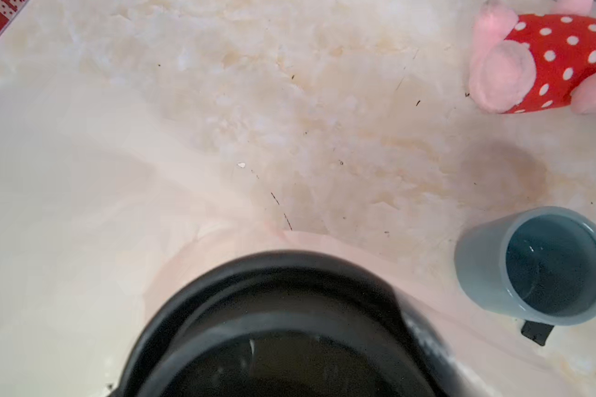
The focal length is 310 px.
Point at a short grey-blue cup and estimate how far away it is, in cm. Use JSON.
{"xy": [536, 268], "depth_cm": 26.9}
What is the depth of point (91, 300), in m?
0.31
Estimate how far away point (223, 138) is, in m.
0.32
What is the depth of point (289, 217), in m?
0.30
